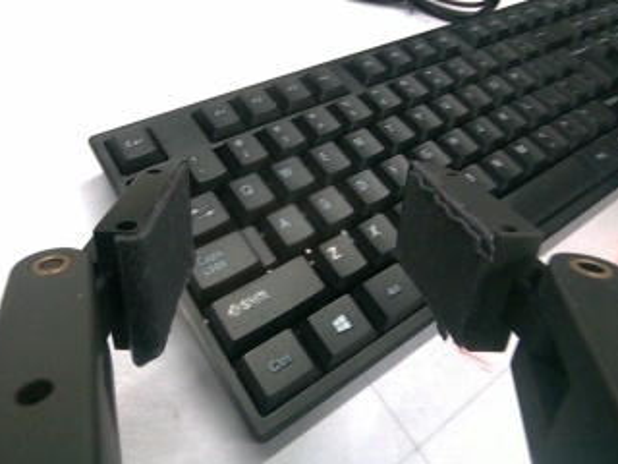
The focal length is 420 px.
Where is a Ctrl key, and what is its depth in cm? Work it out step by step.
Location: (275, 368)
Edges: (249, 389), (304, 351)
Span in pixels = sqrt((304 - 249)^2 + (389 - 351)^2) = 67 px
True span: about 2.0 cm
Depth = focal length * true span / span in pixels = 420 * 2.0 / 67 = 12.5 cm
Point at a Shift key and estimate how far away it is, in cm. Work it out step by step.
Location: (250, 314)
Edges: (217, 334), (316, 274)
Span in pixels = sqrt((316 - 217)^2 + (334 - 274)^2) = 116 px
True span: about 3.8 cm
Depth = focal length * true span / span in pixels = 420 * 3.8 / 116 = 13.8 cm
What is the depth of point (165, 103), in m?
0.204
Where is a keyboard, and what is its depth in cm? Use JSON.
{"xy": [522, 97], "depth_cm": 21.3}
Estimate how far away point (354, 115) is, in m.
0.186
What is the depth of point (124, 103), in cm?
20.0
